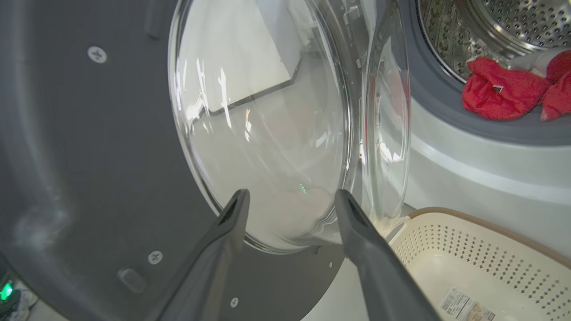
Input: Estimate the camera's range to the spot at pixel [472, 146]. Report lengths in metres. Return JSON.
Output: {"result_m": 0.325}
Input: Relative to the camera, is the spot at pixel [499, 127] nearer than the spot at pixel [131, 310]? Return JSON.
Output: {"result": false}
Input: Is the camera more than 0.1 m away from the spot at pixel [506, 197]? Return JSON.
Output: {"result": true}
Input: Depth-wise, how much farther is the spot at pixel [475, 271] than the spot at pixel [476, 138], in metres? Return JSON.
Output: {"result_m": 0.087}
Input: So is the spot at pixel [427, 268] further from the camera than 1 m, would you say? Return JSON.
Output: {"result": false}
